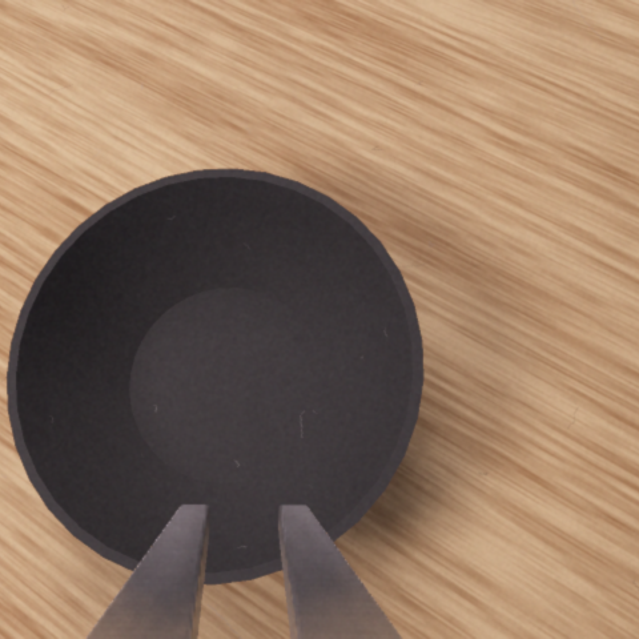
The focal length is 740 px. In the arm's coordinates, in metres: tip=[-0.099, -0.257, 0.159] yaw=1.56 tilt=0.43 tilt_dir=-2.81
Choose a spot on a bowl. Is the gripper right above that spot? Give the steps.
Bowl: at (214, 368)
Going straight down, the gripper lands at: (293, 526)
Gap right in the picture ≈ -0.027 m
Gap up in the picture ≈ 0.051 m
Picture right, in the arm's axes = (cos(yaw), sin(yaw)) = (cos(1.56), sin(1.56)) = (0.011, 1.000)
Picture up, in the arm's axes = (-sin(yaw), cos(yaw)) = (-1.000, 0.011)
Move = gap right * picture right + gap up * picture up = -0.027 * (0.011, 1.000) + 0.051 * (-1.000, 0.011) = (-0.051, -0.026) m
Goal = tip + move = (-0.099, -0.257) + (-0.051, -0.026) = (-0.150, -0.283) m
Length of the move = sqrt((-0.051)^2 + (-0.026)^2) = 0.057 m
Lined up (within 0.02 m)? 0.057 >= 0.02, so no
